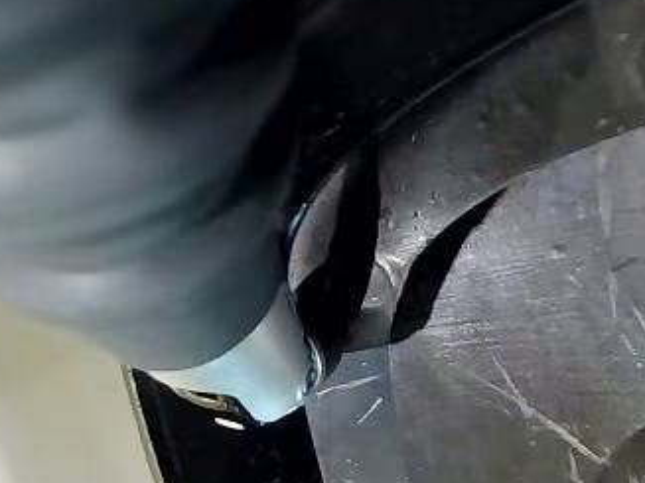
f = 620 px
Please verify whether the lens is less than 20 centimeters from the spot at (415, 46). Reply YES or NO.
YES
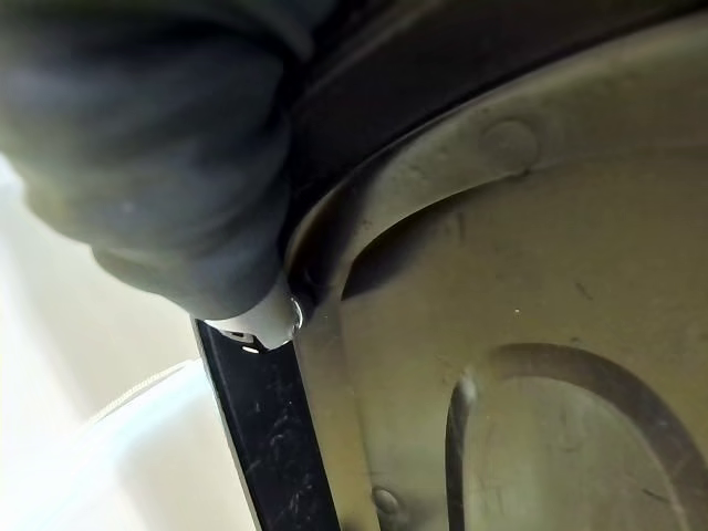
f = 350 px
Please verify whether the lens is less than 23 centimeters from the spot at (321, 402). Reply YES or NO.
YES
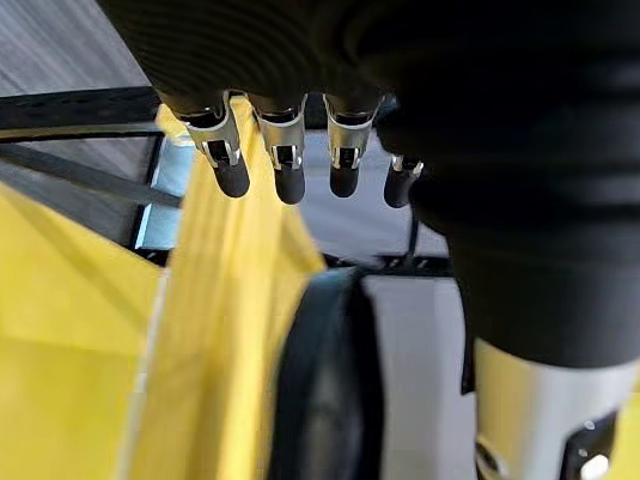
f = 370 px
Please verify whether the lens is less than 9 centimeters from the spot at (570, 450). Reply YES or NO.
YES
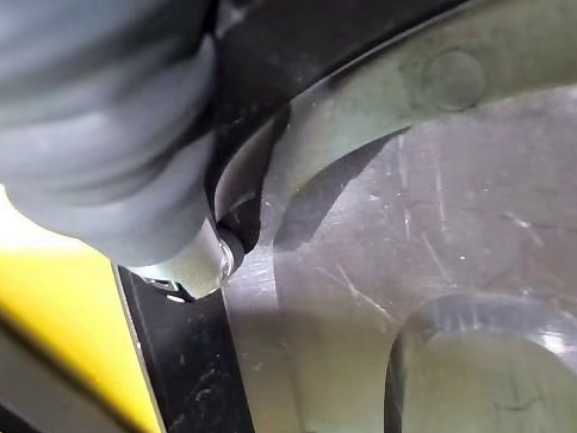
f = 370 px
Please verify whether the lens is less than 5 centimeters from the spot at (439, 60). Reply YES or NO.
NO
